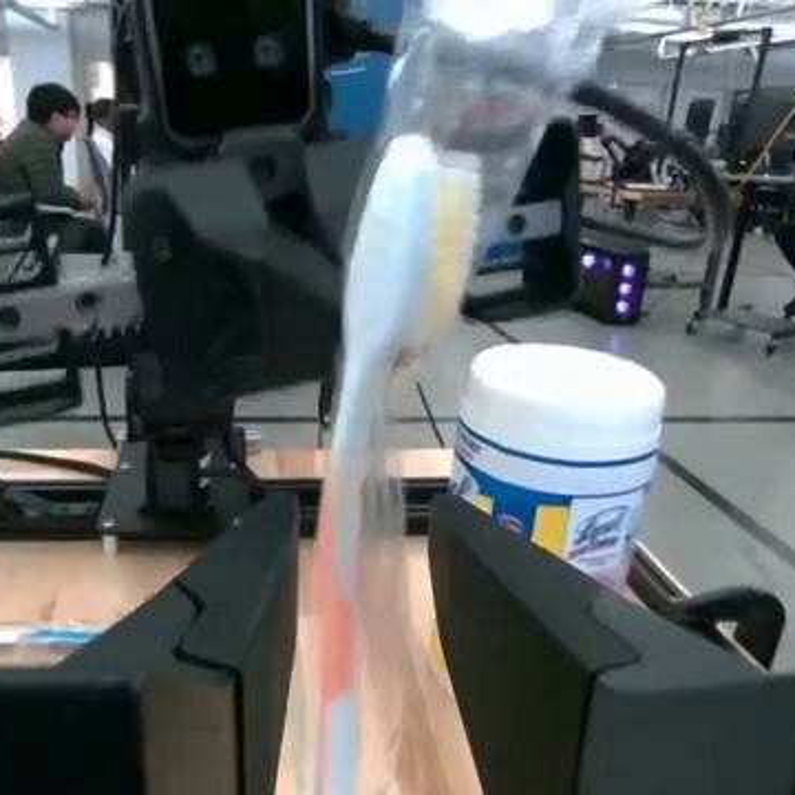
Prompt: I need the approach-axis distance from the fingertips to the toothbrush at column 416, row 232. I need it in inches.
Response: 0.2 inches along the approach axis.

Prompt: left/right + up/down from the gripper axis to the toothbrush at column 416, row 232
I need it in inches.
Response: Go 0.2 inches to the right and 1.7 inches up.

